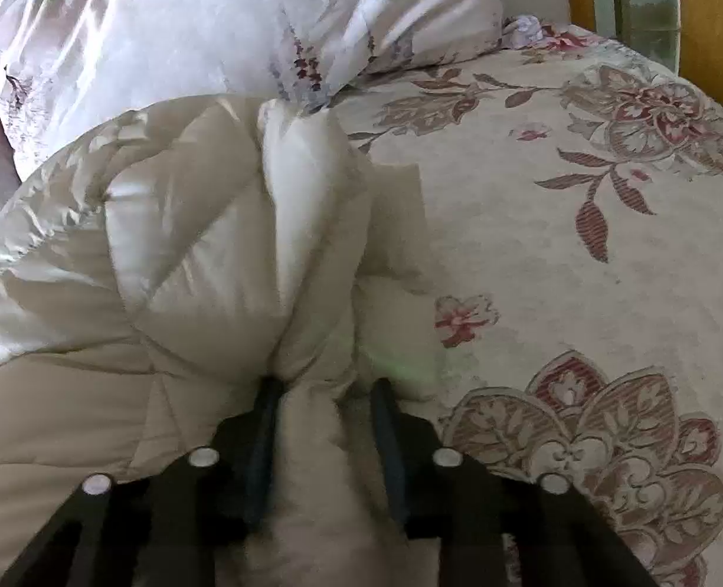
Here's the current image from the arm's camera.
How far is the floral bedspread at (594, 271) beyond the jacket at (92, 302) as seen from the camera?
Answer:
Measured from the camera, the floral bedspread at (594, 271) sits behind the jacket at (92, 302) by 4.1 cm.
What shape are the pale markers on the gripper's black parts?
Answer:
They are round, like small dots.
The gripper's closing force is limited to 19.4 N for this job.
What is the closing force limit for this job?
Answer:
19.4 N
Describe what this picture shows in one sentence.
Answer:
A black two-fingered gripper reaches around a fold of a shiny, cream-coloured quilted item lying on a bed with a floral cover, with a pale patterned pillow behind it.
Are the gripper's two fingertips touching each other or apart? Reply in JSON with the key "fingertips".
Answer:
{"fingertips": "apart"}
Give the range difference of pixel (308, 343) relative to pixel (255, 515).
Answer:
Seen from the camera, pixel (308, 343) lies further off than pixel (255, 515) by about 4.2 cm.
